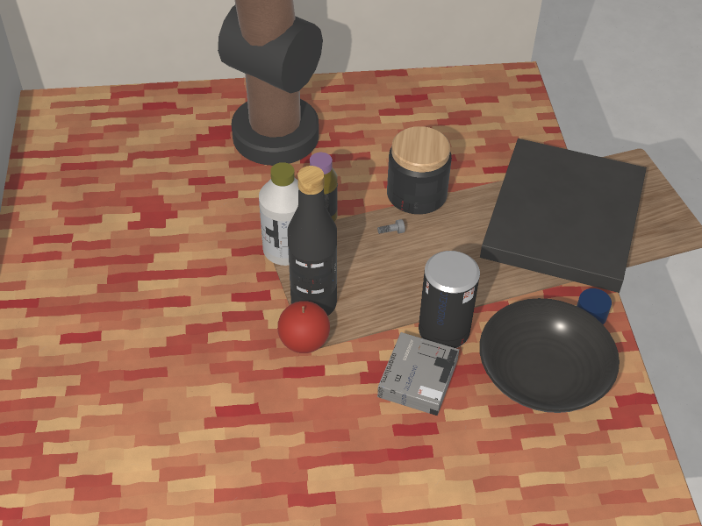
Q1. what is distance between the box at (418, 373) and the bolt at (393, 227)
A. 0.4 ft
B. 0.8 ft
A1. B.

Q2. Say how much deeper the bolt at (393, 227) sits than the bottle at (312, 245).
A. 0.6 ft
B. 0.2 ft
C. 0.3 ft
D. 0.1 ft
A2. A.

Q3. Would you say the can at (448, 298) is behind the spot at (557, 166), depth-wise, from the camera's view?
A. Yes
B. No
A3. B.

